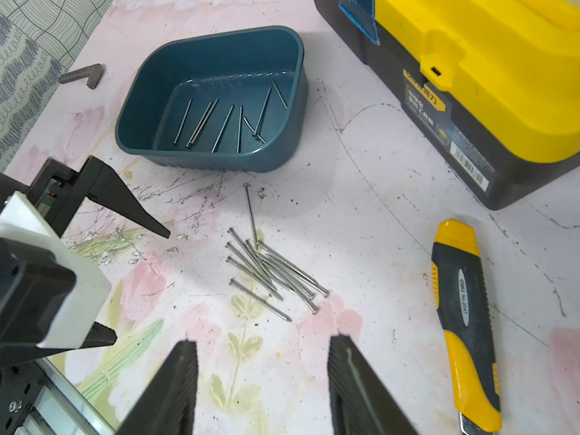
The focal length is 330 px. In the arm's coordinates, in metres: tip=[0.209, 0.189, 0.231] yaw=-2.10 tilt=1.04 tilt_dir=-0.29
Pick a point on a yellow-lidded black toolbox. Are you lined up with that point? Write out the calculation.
Yellow-lidded black toolbox: pixel (532, 9)
Where the gripper would land, going straight down: (357, 368)
Gap right in the picture ~ 0.120 m
Gap up in the picture ~ 0.130 m
Picture right, in the arm's axes = (cos(yaw), sin(yaw)) = (cos(-2.10), sin(-2.10)) = (-0.505, -0.863)
Picture up, in the arm's axes = (-sin(yaw), cos(yaw)) = (0.863, -0.505)
Move = gap right * picture right + gap up * picture up = 0.120 * (-0.505, -0.863) + 0.130 * (0.863, -0.505) = (0.052, -0.169) m
New position = tip + move = (0.209, 0.189) + (0.052, -0.169) = (0.261, 0.020) m
Length of the move = sqrt(0.052**2 + (-0.169)**2) = 0.177 m
Lined up (within 0.02 m)? 0.177 >= 0.02, so no
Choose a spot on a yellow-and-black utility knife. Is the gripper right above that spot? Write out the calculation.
Yellow-and-black utility knife: pixel (458, 286)
Where the gripper would land, going straight down: (357, 368)
Gap right in the picture ~ 0.086 m
Gap up in the picture ~ 0.051 m
Picture right, in the arm's axes = (cos(yaw), sin(yaw)) = (cos(-2.10), sin(-2.10)) = (-0.505, -0.863)
Picture up, in the arm's axes = (-sin(yaw), cos(yaw)) = (0.863, -0.505)
Move = gap right * picture right + gap up * picture up = 0.086 * (-0.505, -0.863) + 0.051 * (0.863, -0.505) = (0.001, -0.100) m
New position = tip + move = (0.209, 0.189) + (0.001, -0.100) = (0.210, 0.089) m
Length of the move = sqrt(0.001**2 + (-0.100)**2) = 0.100 m
Lined up (within 0.02 m)? 0.100 >= 0.02, so no
